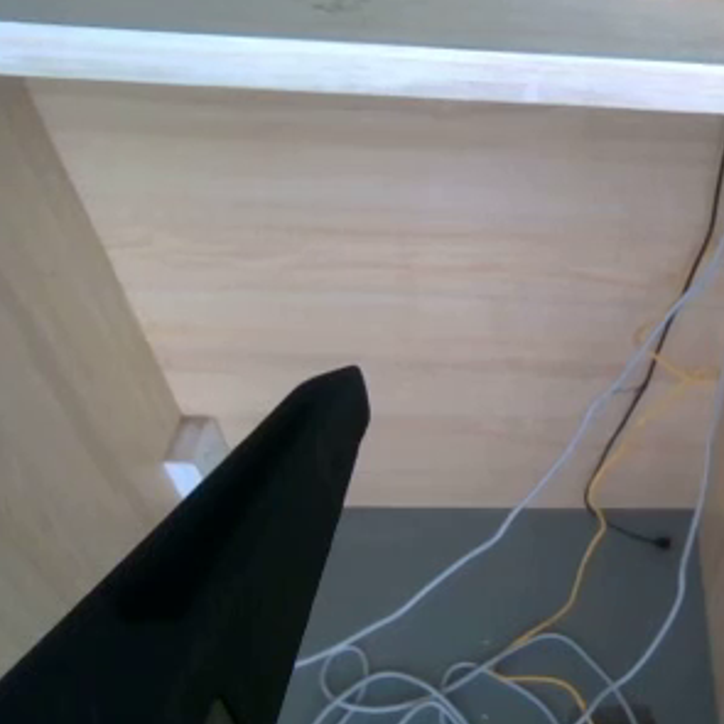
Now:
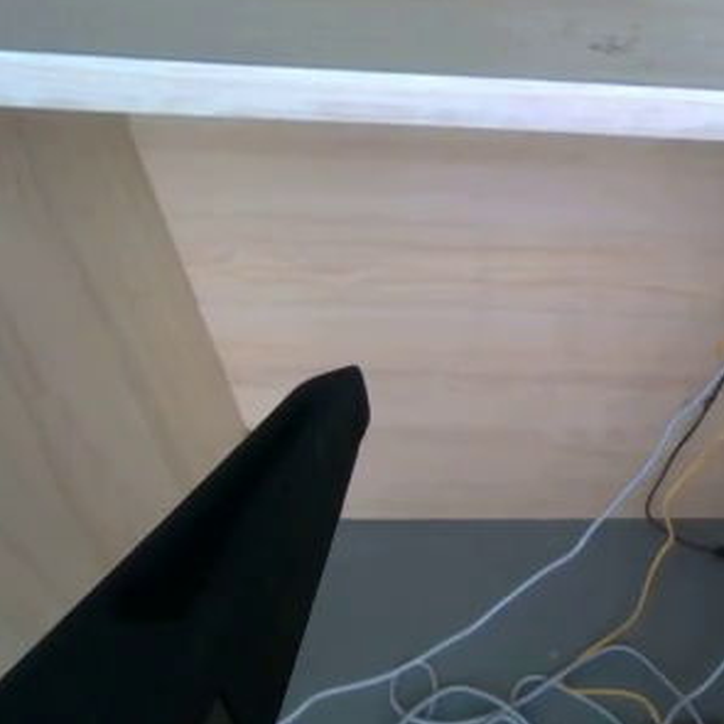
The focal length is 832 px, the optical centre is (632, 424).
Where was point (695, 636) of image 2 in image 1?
[630, 625]
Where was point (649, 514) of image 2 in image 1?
[587, 503]
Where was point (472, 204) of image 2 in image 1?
[385, 187]
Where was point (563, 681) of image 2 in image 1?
[493, 667]
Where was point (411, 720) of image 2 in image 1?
[339, 704]
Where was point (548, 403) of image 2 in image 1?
[480, 389]
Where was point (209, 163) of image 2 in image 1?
[119, 143]
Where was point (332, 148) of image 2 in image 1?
[240, 129]
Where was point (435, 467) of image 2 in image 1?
[373, 453]
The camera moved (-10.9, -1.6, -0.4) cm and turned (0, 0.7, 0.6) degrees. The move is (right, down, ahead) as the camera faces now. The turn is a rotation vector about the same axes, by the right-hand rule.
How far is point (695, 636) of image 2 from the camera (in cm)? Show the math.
Same point in image 1: (630, 625)
Lens distortion: small
Corrected for the turn = (630, 625) rotated by (0, -0.7, -0.6) degrees = (622, 625)
Parallax in x = 622 − 695 = -73 px
Pixels from centre = 622 − 632 = -10 px
Depth = (focal length × move right − pixels from centre × move ahead) / parallax = (832 × (-10.9) − (-10) × (-0.4)) / (-73) = (-9068.8 − 4) / (-73) = -9072.8 / (-73) = 124.3 cm
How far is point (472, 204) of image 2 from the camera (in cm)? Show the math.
Same point in image 1: (385, 187)
Lens distortion: small
Corrected for the turn = (385, 187) rotated by (0, -0.7, -0.6) degrees = (371, 189)
Parallax in x = 371 − 472 = -101 px
Pixels from centre = 371 − 632 = -261 px
Depth = (focal length × move right − pixels from centre × move ahead) / parallax = (832 × (-10.9) − (-261) × (-0.4)) / (-101) = (-9068.8 − 104.4) / (-101) = -9173.2 / (-101) = 90.8 cm
